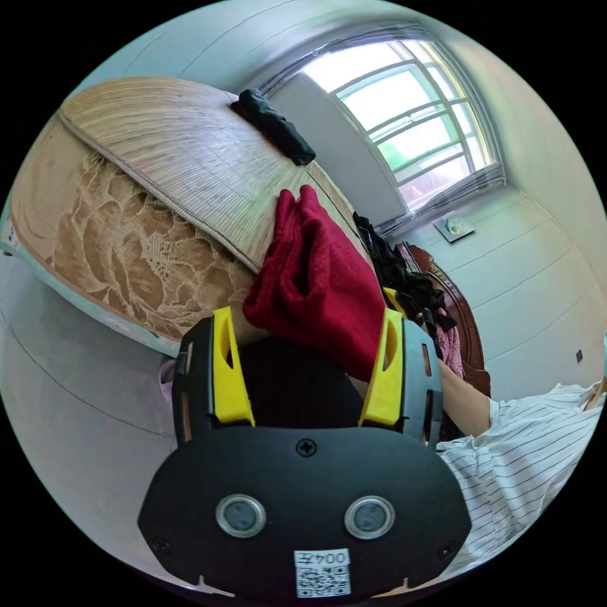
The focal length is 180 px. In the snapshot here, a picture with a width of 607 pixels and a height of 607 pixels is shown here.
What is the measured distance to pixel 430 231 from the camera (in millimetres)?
2613

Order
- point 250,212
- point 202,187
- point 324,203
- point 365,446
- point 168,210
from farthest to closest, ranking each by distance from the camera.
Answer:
point 324,203 → point 250,212 → point 202,187 → point 168,210 → point 365,446

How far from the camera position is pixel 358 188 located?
244.7 cm

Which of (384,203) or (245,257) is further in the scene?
(384,203)

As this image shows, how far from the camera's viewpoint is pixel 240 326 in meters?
0.259

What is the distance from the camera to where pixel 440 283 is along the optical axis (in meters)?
2.074

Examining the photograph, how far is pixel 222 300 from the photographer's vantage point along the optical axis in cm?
23.3

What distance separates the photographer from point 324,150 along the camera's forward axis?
1.970 metres

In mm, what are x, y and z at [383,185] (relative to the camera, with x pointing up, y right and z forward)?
(2017, 1261, 2384)

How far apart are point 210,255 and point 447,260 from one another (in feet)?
10.199

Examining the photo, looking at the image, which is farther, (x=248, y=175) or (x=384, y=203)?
(x=384, y=203)

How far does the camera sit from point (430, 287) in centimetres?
108.3

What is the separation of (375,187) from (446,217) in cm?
146.7

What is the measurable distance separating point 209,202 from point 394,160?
3358 millimetres

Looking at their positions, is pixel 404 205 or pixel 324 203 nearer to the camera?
pixel 324 203

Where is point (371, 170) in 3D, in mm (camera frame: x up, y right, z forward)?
(2145, 1005, 2192)

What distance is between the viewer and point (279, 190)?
441 millimetres

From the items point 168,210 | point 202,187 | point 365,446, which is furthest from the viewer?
point 202,187

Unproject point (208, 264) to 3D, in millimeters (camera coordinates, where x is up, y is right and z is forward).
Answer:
(55, -127, 206)

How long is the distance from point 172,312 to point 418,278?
1380mm

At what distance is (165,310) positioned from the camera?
0.679ft

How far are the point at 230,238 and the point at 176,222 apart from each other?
7.6 cm

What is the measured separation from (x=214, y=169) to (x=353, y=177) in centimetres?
286.6
